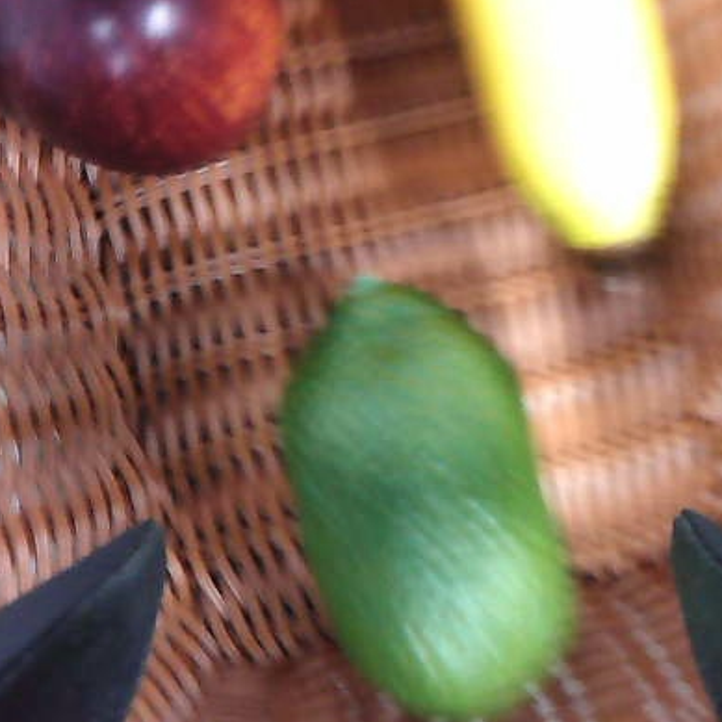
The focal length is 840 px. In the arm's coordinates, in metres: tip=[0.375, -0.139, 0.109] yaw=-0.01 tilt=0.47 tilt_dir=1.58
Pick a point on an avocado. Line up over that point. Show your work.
Avocado: pixel (424, 502)
Going straight down, the gripper lands at: (429, 522)
Gap right in the picture ≈ 0.000 m
Gap up in the picture ≈ 0.004 m
Picture right, in the arm's axes = (cos(yaw), sin(yaw)) = (cos(-0.01), sin(-0.01)) = (1.000, -0.010)
Picture up, in the arm's axes = (-sin(yaw), cos(yaw)) = (0.010, 1.000)
Move = gap right × picture right + gap up × picture up = 0.000 × (1.000, -0.010) + 0.004 × (0.010, 1.000) = (0.000, 0.004) m
New position = tip + move = (0.375, -0.139) + (0.000, 0.004) = (0.375, -0.135) m
Distance to move = √(0.000² + 0.004²) = 0.004 m
Already lined up (within 0.02 m)? 0.004 < 0.02, so yes
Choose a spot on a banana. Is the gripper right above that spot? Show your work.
Banana: pixel (557, 51)
Going straight down, the gripper lands at: (429, 522)
Gap right in the picture ≈ 0.026 m
Gap up in the picture ≈ 0.091 m
Picture right, in the arm's axes = (cos(yaw), sin(yaw)) = (cos(-0.01), sin(-0.01)) = (1.000, -0.010)
Picture up, in the arm's axes = (-sin(yaw), cos(yaw)) = (0.010, 1.000)
Move = gap right × picture right + gap up × picture up = 0.026 × (1.000, -0.010) + 0.091 × (0.010, 1.000) = (0.027, 0.091) m
New position = tip + move = (0.375, -0.139) + (0.027, 0.091) = (0.402, -0.048) m
Distance to move = √(0.027² + 0.091²) = 0.095 m
Lined up (within 0.02 m)? 0.095 ≥ 0.02, so no
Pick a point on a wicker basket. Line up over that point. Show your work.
Wicker basket: pixel (0, 411)
Going straight down, the gripper lands at: (429, 522)
Gap right in the picture ≈ -0.082 m
Gap up in the picture ≈ 0.021 m
Picture right, in the arm's axes = (cos(yaw), sin(yaw)) = (cos(-0.01), sin(-0.01)) = (1.000, -0.010)
Picture up, in the arm's axes = (-sin(yaw), cos(yaw)) = (0.010, 1.000)
Move = gap right × picture right + gap up × picture up = -0.082 × (1.000, -0.010) + 0.021 × (0.010, 1.000) = (-0.082, 0.022) m
New position = tip + move = (0.375, -0.139) + (-0.082, 0.022) = (0.293, -0.117) m
Distance to move = √((-0.082)² + 0.022²) = 0.085 m
Already lined up (within 0.02 m)? 0.085 ≥ 0.02, so no
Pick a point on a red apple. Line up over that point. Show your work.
Red apple: pixel (103, 23)
Going straight down, the gripper lands at: (429, 522)
Gap right in the picture ≈ -0.056 m
Gap up in the picture ≈ 0.086 m
Picture right, in the arm's axes = (cos(yaw), sin(yaw)) = (cos(-0.01), sin(-0.01)) = (1.000, -0.010)
Picture up, in the arm's axes = (-sin(yaw), cos(yaw)) = (0.010, 1.000)
Move = gap right × picture right + gap up × picture up = -0.056 × (1.000, -0.010) + 0.086 × (0.010, 1.000) = (-0.055, 0.087) m
New position = tip + move = (0.375, -0.139) + (-0.055, 0.087) = (0.320, -0.052) m
Distance to move = √((-0.055)² + 0.087²) = 0.103 m
Already lined up (within 0.02 m)? 0.103 ≥ 0.02, so no
